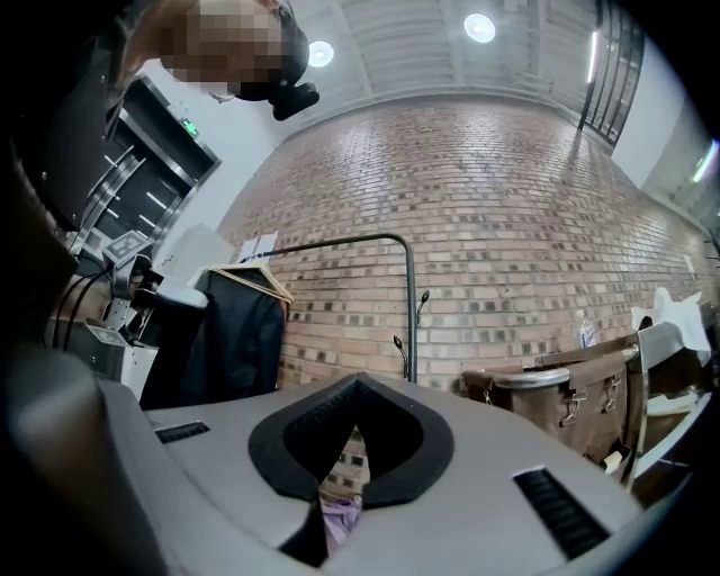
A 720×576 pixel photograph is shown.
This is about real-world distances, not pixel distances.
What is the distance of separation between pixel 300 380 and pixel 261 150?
13.766 feet

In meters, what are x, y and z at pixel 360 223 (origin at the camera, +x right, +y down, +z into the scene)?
(0.005, -0.411, 1.049)

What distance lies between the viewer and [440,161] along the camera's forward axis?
43.80 inches

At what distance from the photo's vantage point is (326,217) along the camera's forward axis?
118.4 cm

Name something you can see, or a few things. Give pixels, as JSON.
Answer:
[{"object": "wooden hanger", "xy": [276, 285]}]

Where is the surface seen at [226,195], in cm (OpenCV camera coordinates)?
(-216.6, -150.1, 214.3)

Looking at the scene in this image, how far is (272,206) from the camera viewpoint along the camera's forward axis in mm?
1582

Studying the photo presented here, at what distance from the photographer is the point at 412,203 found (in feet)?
3.266

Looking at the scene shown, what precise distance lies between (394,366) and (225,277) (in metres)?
0.896

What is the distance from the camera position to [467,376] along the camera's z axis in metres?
0.457

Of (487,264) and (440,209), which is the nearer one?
(487,264)

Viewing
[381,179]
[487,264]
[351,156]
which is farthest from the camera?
[351,156]

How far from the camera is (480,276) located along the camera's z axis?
689 mm

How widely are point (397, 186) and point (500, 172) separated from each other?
801 mm

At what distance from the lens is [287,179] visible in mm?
1793

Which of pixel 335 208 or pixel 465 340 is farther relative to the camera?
pixel 335 208

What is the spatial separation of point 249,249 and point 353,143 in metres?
1.733

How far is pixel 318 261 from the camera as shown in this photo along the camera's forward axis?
1.022m
